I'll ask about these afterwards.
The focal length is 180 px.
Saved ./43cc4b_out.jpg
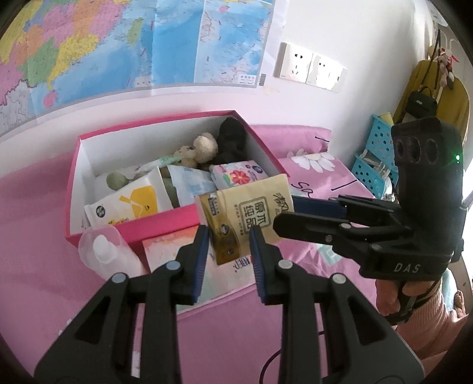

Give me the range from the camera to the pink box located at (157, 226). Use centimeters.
Around 17.5 cm.
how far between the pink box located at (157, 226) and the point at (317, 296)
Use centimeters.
Around 16.0 cm.
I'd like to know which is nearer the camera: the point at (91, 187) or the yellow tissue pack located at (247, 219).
The yellow tissue pack located at (247, 219).
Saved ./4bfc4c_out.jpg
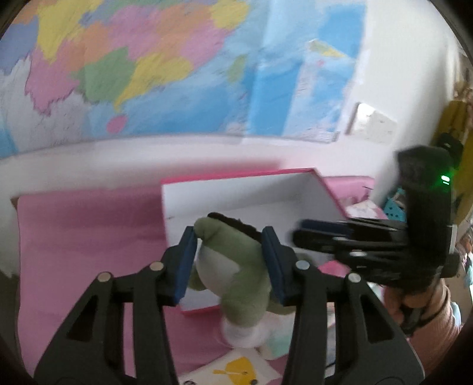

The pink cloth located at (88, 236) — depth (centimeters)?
Around 25.3 cm.
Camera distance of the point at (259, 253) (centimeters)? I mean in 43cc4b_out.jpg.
Around 8.9 cm.
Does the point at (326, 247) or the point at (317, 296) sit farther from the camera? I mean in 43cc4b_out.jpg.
The point at (326, 247).
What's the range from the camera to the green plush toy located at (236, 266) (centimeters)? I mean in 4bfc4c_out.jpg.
Around 10.4 cm.
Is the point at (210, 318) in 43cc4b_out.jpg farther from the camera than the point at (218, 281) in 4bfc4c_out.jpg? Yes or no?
Yes.
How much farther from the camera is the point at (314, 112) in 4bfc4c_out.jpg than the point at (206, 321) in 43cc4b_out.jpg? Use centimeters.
12.1 cm.
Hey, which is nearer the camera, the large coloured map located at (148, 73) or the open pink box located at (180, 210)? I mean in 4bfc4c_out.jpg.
The large coloured map.
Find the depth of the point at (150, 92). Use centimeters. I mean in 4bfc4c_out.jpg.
Around 20.7 cm.
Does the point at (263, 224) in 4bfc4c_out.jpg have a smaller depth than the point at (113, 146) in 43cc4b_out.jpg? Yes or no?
No.
